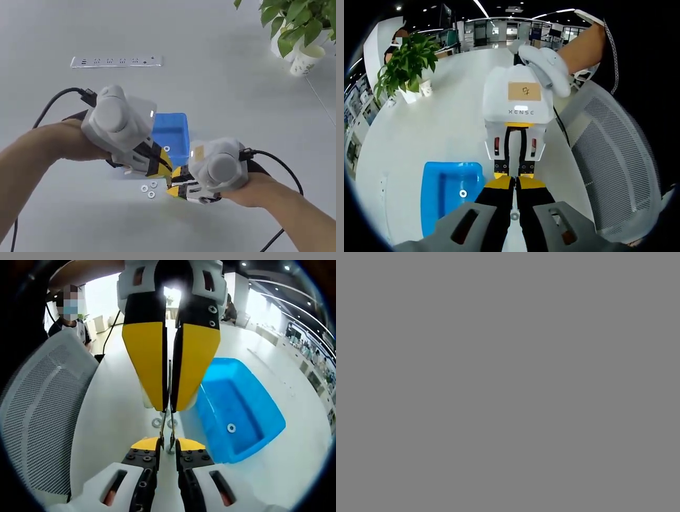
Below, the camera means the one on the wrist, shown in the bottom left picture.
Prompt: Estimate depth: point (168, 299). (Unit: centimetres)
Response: 232.1 cm or so.

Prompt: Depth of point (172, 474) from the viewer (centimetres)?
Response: Its depth is about 10.5 cm.

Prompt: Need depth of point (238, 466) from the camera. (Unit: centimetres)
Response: The camera is 10.2 cm from point (238, 466).

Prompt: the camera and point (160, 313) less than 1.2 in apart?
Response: No

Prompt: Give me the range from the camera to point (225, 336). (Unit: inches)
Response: 18.7 in, roughly.

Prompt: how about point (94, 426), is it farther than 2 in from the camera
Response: Yes

